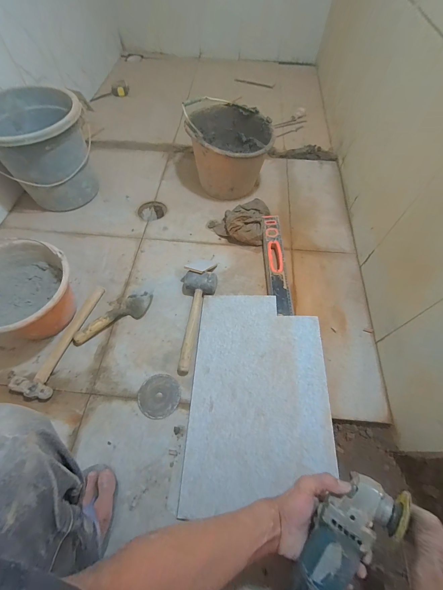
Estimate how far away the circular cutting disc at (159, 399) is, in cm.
62.4
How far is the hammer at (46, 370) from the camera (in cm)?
68.1
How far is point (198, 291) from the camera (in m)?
0.661
